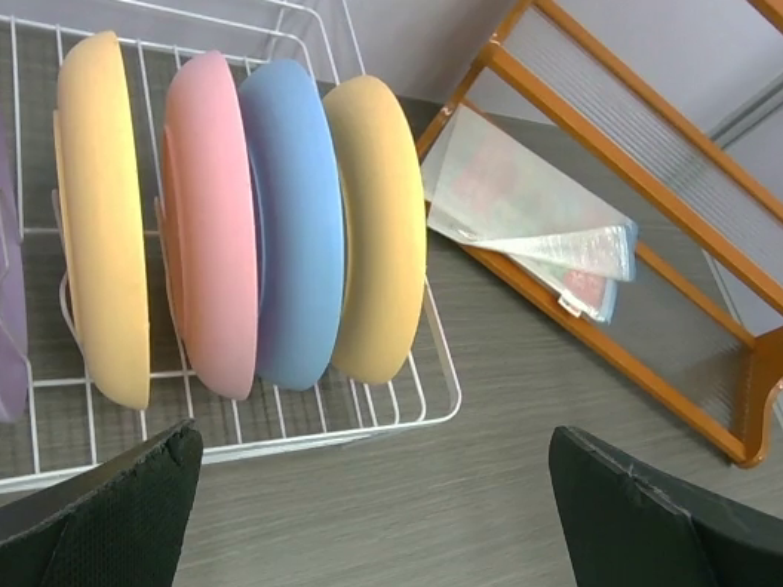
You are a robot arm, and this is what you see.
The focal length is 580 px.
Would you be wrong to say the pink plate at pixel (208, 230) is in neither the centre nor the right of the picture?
No.
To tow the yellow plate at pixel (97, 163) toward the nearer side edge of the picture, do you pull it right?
No.
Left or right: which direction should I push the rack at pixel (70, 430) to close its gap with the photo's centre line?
Right.
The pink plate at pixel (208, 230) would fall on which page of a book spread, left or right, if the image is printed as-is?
Left.
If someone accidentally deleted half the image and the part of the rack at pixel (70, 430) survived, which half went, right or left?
Right.
